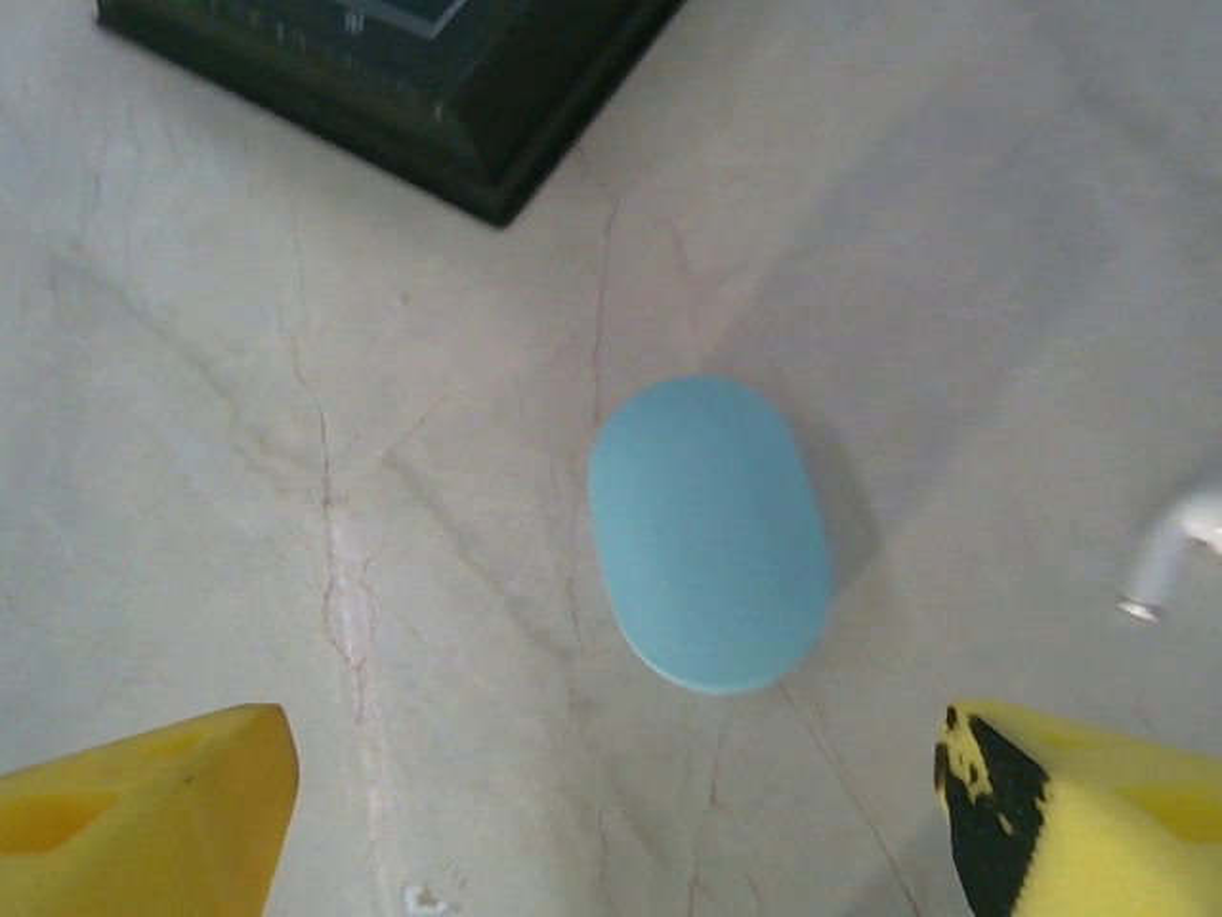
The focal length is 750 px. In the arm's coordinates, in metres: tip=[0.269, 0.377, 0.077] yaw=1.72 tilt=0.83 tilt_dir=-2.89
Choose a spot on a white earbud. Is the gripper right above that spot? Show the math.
White earbud: at (1190, 524)
Going straight down, the gripper lands at: (650, 746)
Error right in the image ≈ 0.104 m
Error up in the image ≈ 0.037 m
Image right, in the arm's axes = (cos(yaw), sin(yaw)) = (cos(1.72), sin(1.72)) = (-0.149, 0.989)
Image up, in the arm's axes = (-sin(yaw), cos(yaw)) = (-0.989, -0.149)
Move = error right × image right + error up × image up = 0.104 × (-0.149, 0.989) + 0.037 × (-0.989, -0.149) = (-0.052, 0.097) m
New position = tip + move = (0.269, 0.377) + (-0.052, 0.097) = (0.217, 0.474) m
Distance to move = √((-0.052)² + 0.097²) = 0.110 m
Lined up (within 0.02 m)? 0.110 ≥ 0.02, so no
